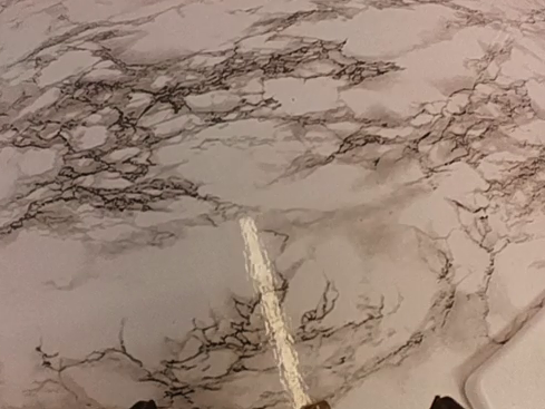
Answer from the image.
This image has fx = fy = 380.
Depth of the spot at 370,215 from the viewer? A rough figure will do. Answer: Estimated at 23 centimeters.
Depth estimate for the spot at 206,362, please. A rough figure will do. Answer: It's roughly 18 centimeters from the lens.
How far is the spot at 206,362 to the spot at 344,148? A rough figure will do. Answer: Around 16 centimeters.
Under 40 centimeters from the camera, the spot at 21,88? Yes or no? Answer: Yes.
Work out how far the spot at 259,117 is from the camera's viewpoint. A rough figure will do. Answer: 26 centimeters from the camera.
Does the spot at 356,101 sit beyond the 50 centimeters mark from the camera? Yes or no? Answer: No.
